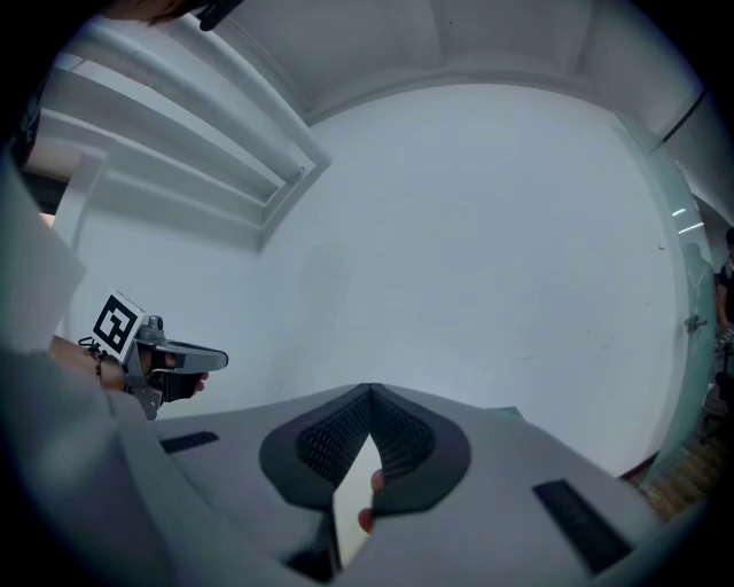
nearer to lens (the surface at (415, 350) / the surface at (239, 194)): surface at (415, 350)
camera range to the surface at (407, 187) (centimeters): 66
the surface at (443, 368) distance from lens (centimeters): 56
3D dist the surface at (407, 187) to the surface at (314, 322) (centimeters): 72
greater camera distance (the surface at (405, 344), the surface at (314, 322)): surface at (314, 322)
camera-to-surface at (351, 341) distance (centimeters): 69
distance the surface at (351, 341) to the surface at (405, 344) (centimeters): 22
